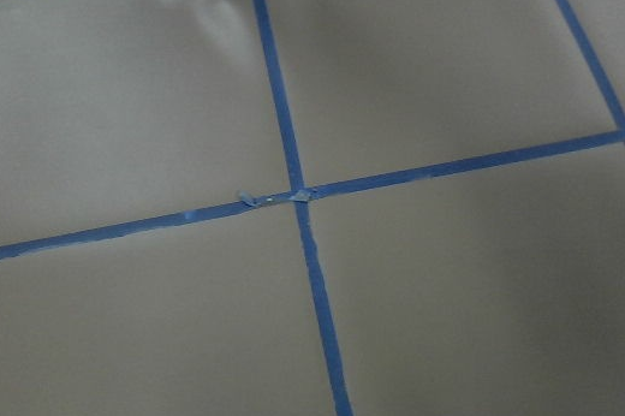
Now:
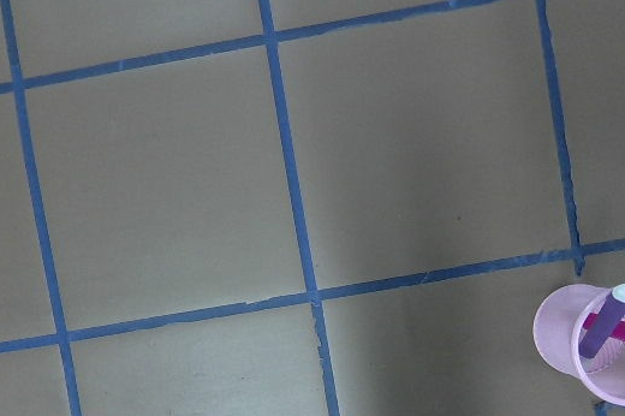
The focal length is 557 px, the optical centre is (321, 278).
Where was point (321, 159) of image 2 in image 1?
out of view
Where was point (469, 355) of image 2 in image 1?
out of view
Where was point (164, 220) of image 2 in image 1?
out of view
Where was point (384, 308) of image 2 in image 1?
out of view
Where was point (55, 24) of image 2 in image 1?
out of view
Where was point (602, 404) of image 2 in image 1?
out of view
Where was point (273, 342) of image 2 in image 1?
out of view
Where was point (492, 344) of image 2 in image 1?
out of view
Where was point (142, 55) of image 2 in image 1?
out of view
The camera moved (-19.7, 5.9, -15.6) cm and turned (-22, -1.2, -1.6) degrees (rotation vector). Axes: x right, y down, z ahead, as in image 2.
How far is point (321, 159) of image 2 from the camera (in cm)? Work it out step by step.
Same point in image 1: out of view, so can't triangulate
Depth ~ 50.9 cm
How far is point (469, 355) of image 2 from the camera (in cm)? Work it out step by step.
Same point in image 1: out of view, so can't triangulate
Depth ~ 50.9 cm
